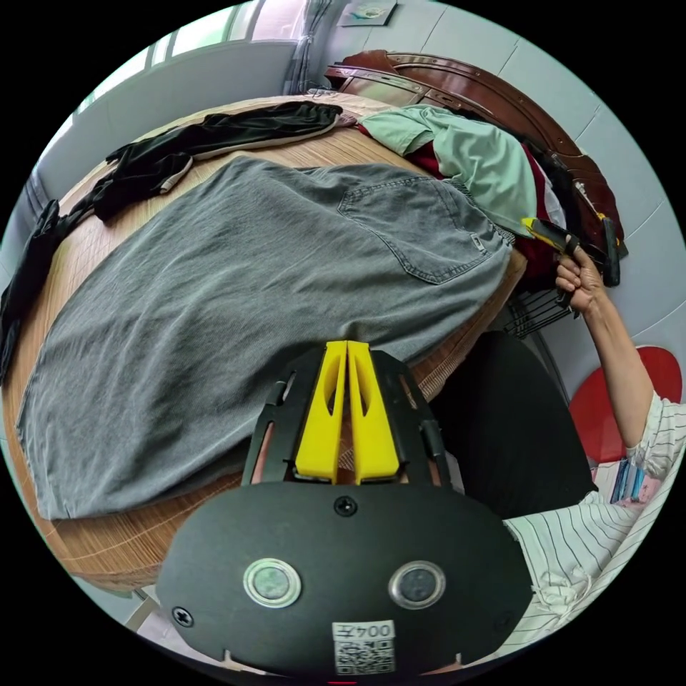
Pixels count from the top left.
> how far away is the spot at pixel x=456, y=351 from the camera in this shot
0.216 meters
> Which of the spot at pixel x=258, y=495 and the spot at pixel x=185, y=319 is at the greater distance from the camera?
The spot at pixel x=185, y=319
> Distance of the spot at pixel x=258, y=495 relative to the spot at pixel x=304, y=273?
0.197 meters
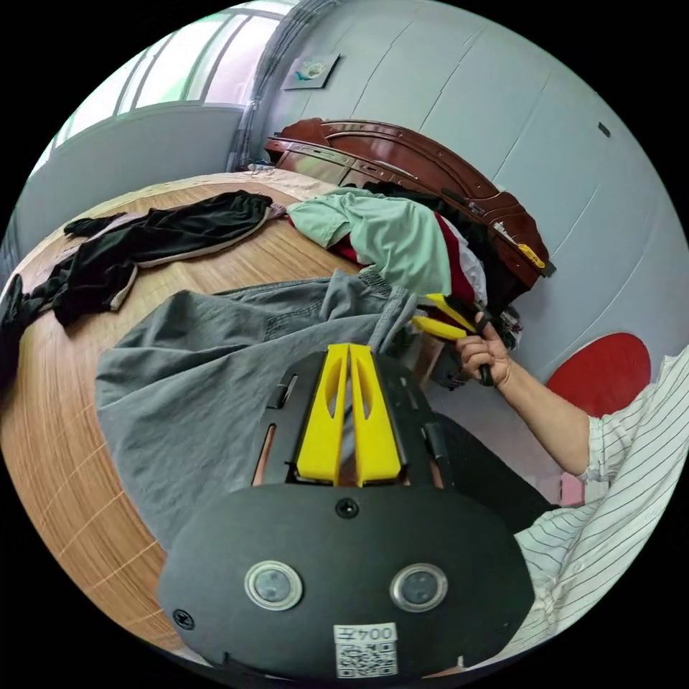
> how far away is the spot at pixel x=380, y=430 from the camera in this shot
0.074 meters
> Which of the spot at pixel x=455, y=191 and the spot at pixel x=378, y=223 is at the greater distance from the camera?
The spot at pixel x=455, y=191
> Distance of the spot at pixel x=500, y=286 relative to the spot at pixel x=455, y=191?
0.745 meters
